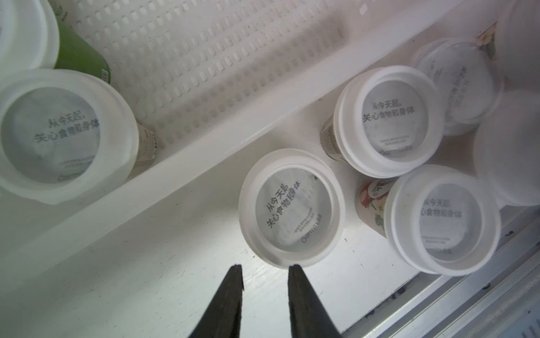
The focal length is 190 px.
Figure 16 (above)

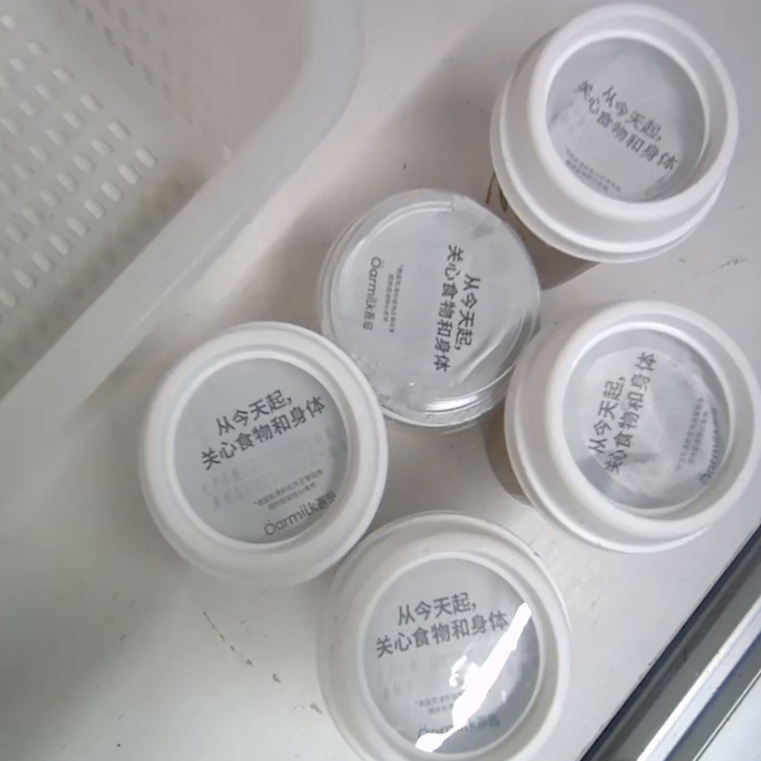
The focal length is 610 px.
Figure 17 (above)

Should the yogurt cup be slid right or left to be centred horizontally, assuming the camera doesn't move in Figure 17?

right

